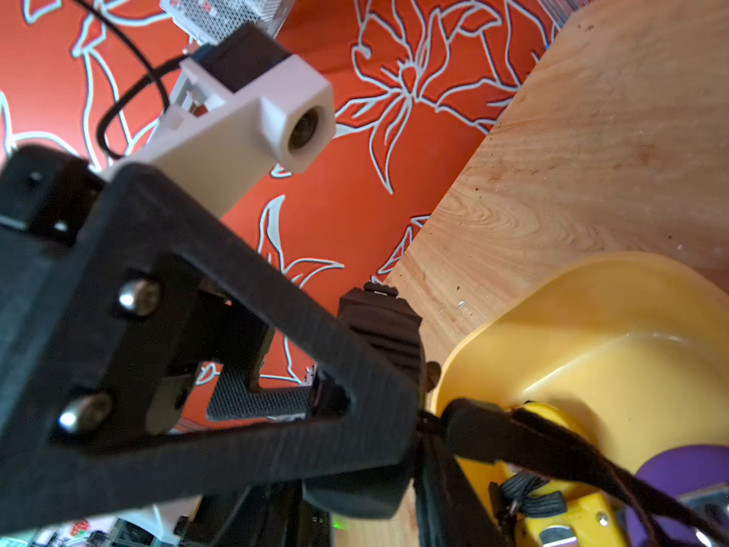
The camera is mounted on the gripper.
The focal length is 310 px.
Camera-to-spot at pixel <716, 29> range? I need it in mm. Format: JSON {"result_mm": 255}
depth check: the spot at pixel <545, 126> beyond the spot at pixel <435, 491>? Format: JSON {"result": true}
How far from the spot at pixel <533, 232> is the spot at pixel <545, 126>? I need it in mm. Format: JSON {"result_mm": 167}
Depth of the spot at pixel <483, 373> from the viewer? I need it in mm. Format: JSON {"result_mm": 235}
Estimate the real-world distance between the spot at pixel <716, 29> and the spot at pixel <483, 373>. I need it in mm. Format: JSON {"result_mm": 340}
